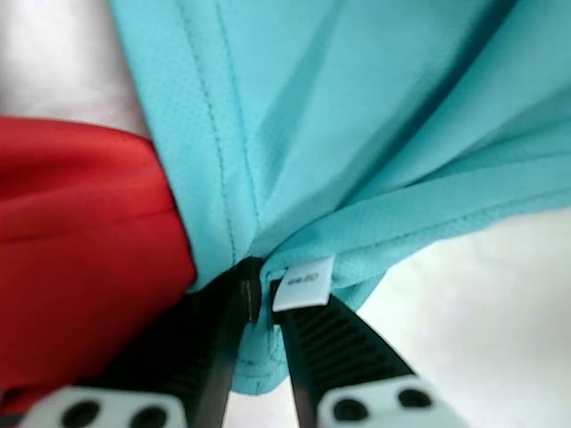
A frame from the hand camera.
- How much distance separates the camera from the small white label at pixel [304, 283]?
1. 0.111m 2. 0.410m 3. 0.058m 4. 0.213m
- 1.
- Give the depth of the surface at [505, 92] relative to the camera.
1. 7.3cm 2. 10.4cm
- 2.
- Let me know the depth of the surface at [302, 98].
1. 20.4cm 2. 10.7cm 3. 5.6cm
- 2.
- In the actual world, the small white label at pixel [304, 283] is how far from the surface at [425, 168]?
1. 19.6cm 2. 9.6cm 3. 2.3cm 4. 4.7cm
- 4.
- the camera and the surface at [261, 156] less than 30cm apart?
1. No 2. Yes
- 2.
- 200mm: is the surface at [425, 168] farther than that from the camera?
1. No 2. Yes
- 1.
